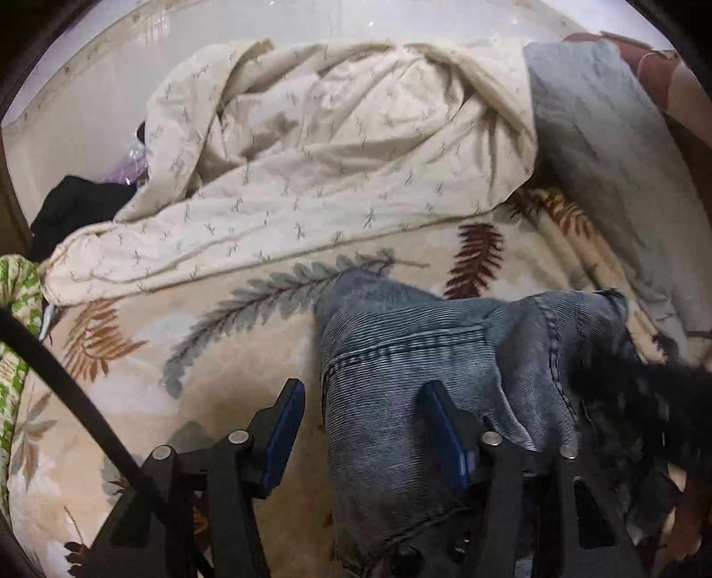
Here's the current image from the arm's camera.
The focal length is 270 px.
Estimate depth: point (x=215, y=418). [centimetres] 15.8 cm
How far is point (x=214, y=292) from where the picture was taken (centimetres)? 23.3 cm
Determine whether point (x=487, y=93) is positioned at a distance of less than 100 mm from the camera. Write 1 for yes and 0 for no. 0
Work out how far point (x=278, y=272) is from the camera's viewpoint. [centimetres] 25.1 cm
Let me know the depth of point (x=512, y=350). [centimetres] 11.7 cm
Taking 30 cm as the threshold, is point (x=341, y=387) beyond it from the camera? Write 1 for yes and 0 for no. 0
